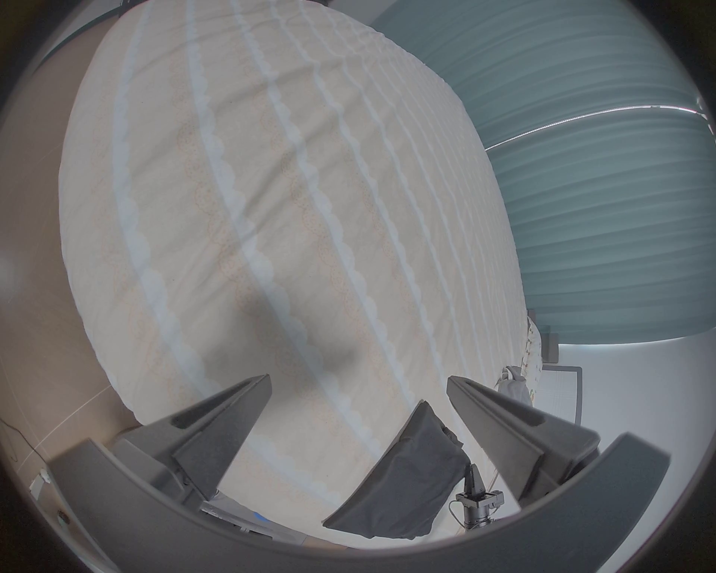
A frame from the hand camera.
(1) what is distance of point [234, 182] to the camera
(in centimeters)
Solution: 12.3
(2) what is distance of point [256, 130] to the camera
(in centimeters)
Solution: 13.1
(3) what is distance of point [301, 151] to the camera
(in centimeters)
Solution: 15.8
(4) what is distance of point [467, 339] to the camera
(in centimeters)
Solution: 34.7
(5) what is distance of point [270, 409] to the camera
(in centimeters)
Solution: 12.7
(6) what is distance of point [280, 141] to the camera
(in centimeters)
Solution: 14.6
